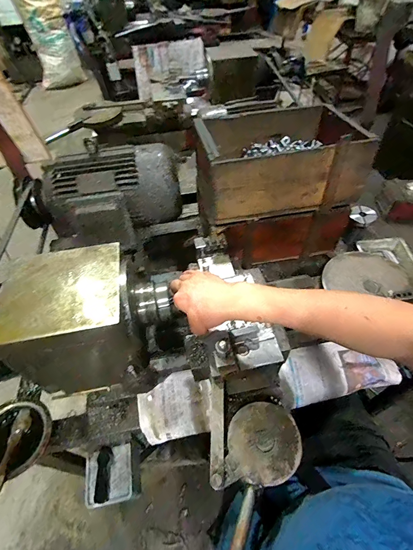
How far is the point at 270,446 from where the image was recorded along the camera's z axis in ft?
1.317

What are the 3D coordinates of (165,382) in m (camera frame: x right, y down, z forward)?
(-0.084, 0.221, 0.598)

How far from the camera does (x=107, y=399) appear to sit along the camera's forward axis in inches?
23.97

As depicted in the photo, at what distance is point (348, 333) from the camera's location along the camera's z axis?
1.108 ft

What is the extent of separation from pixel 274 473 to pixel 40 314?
0.387m

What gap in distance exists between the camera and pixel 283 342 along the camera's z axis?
0.528 m

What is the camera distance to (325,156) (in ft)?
1.972

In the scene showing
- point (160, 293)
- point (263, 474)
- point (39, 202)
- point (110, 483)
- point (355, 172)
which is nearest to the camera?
point (263, 474)

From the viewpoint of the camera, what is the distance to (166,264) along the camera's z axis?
4.604 feet

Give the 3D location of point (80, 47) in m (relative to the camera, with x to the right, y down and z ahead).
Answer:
(-0.905, -1.629, 2.091)

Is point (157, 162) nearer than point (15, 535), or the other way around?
point (157, 162)

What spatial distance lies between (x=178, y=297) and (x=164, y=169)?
1.252 feet

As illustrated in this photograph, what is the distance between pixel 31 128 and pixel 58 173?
0.796 feet

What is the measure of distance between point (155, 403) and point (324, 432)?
351mm

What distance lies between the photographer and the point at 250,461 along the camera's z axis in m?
0.394

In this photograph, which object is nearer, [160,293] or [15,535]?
[160,293]

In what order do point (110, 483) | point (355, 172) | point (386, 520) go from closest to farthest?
1. point (386, 520)
2. point (110, 483)
3. point (355, 172)

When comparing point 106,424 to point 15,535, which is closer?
point 106,424

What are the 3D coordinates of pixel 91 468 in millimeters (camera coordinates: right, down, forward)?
(-232, 391, 590)

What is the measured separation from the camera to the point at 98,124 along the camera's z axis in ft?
4.046

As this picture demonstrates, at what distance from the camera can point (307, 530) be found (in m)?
0.319

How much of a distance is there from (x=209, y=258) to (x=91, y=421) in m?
0.418

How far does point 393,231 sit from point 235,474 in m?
2.287
